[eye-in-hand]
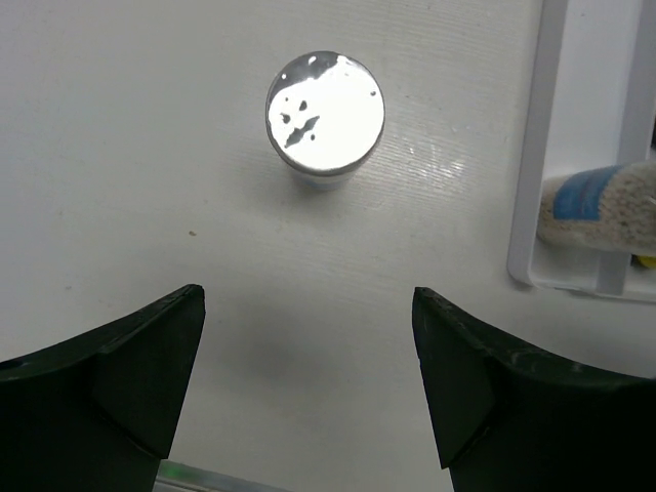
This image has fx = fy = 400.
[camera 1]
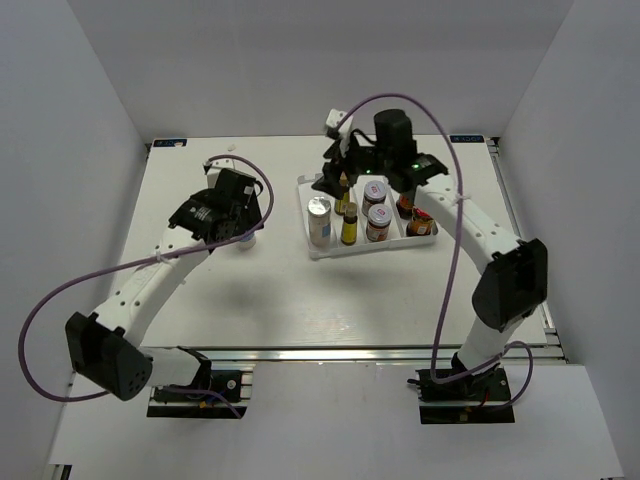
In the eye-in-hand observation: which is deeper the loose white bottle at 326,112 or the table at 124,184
The table.
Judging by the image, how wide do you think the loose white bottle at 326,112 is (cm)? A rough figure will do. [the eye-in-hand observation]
6 cm.
